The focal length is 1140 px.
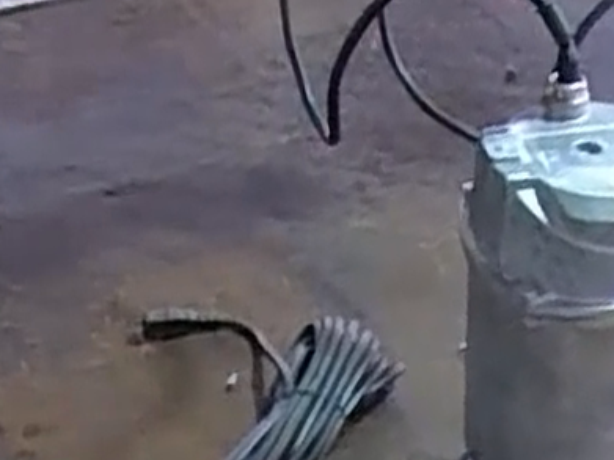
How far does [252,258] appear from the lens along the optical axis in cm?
105.4

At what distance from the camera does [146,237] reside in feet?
3.610

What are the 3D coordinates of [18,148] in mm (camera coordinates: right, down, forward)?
(-311, -88, 1220)

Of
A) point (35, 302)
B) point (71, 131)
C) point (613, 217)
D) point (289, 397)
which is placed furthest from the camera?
point (71, 131)

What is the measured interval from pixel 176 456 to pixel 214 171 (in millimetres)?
409

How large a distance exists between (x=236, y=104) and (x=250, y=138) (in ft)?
0.259

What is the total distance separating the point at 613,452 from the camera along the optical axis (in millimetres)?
694

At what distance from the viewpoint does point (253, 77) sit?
135.5 centimetres

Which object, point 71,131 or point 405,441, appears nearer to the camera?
point 405,441

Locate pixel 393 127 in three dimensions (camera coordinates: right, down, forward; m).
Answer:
(0.093, -0.111, 1.234)

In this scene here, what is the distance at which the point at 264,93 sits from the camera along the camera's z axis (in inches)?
52.26

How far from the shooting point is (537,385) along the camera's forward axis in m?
0.680

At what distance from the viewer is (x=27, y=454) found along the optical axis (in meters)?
0.867

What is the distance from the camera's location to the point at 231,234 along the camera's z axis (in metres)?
1.114

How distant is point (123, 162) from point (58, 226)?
131mm

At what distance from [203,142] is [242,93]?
0.358 ft

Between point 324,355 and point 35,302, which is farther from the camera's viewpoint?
point 35,302

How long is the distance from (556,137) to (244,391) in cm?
36.6

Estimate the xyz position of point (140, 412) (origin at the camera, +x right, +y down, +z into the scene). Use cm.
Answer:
(-13.1, 14.2, 90.9)

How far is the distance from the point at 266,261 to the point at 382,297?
11.7cm

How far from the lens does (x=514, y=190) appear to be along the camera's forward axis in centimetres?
60.6

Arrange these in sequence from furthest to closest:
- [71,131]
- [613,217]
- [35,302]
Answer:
[71,131] > [35,302] > [613,217]
